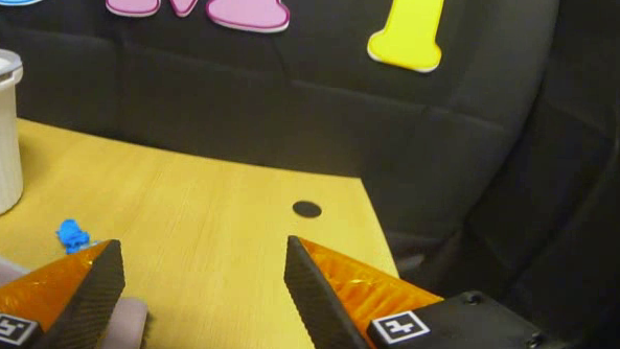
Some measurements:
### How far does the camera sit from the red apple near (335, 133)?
No red apple in this image

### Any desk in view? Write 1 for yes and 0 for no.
1

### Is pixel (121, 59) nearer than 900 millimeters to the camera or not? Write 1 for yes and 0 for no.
1

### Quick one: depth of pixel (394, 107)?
663 millimeters

